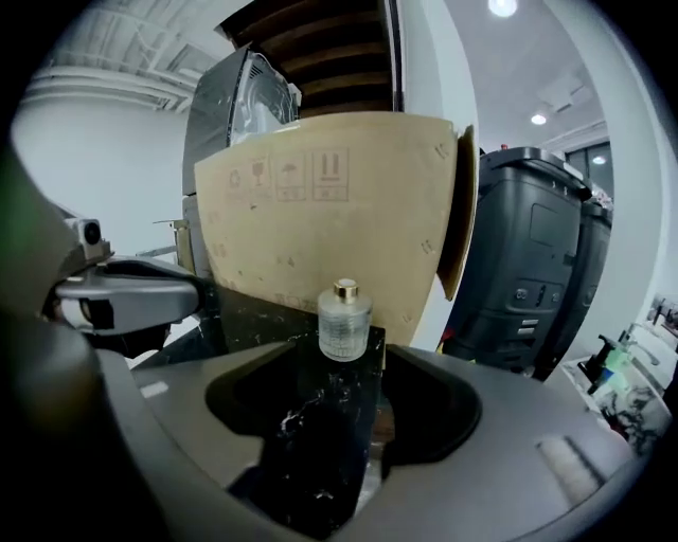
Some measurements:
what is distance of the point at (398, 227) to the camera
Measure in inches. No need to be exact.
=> 8 inches
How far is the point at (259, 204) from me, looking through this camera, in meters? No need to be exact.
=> 0.24 meters
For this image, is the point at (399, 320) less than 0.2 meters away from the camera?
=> nope
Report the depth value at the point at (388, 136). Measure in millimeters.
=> 159 millimeters
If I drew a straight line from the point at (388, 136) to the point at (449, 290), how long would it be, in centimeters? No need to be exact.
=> 25 centimeters
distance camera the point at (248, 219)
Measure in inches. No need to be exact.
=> 10 inches
